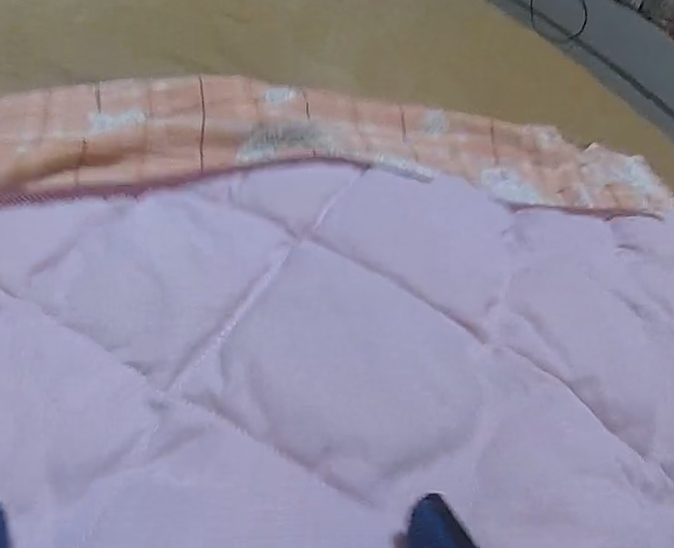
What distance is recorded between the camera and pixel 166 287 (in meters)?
0.160

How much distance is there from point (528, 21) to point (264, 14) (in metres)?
1.419

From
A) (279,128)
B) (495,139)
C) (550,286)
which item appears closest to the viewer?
(550,286)

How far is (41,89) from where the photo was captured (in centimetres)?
38.9

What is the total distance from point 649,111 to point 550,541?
5.117ft

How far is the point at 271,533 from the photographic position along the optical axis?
110mm

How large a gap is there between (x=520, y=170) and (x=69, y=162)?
1.119 feet

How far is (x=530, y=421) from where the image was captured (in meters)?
0.158

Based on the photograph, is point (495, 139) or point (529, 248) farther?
point (495, 139)

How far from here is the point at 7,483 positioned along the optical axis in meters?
0.104

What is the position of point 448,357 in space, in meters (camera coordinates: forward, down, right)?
(0.165, 0.024, 0.034)

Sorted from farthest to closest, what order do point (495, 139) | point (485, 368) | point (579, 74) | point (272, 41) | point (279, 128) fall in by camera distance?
point (579, 74) → point (272, 41) → point (495, 139) → point (279, 128) → point (485, 368)

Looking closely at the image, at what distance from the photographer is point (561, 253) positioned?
236 millimetres

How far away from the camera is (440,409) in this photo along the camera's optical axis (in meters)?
0.149

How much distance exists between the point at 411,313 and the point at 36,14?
22.86 inches

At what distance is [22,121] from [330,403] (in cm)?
32.9

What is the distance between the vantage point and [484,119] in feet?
1.556

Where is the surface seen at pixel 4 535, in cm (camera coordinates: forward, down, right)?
(8.9, 5.2, -6.6)

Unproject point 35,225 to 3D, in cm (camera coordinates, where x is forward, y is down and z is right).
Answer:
(17.3, -1.9, -10.2)

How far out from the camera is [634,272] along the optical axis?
25.0 cm

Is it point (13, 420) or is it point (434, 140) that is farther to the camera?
point (434, 140)

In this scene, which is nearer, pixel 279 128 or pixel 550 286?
pixel 550 286

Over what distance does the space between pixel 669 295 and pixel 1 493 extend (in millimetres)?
283
